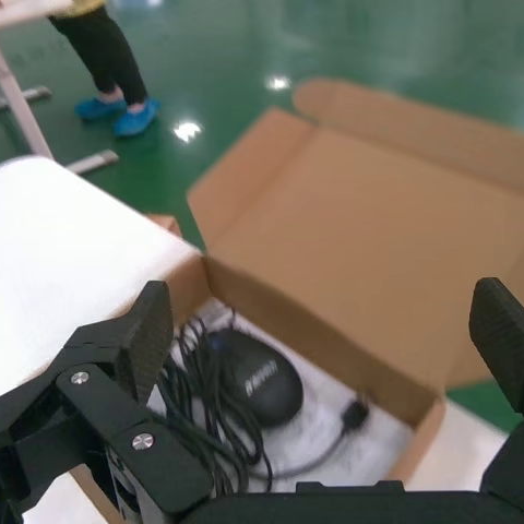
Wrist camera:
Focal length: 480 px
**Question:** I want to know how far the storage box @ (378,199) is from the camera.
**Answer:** That's 37.6 cm.

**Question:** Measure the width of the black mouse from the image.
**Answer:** About 3.9 cm.

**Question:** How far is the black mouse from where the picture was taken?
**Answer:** The black mouse sits about 32.2 cm away.

